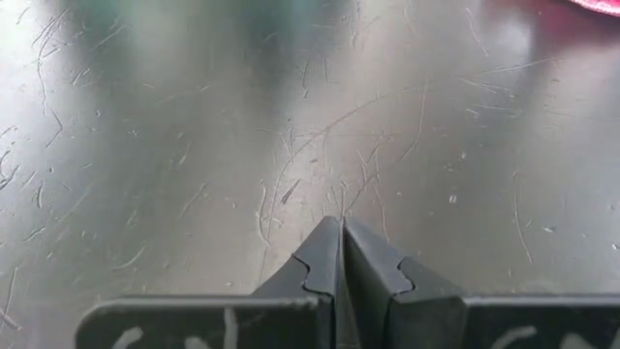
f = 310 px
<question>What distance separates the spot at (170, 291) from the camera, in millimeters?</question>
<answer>about 113 millimeters</answer>
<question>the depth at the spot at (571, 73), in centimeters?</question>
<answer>about 17.3 centimeters</answer>
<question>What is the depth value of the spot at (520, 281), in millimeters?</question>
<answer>about 116 millimeters</answer>
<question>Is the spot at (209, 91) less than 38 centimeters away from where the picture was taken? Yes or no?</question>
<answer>yes</answer>
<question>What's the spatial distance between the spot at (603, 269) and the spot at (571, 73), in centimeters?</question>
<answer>about 11.4 centimeters</answer>
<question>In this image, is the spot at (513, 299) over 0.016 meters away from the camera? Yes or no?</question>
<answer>yes</answer>
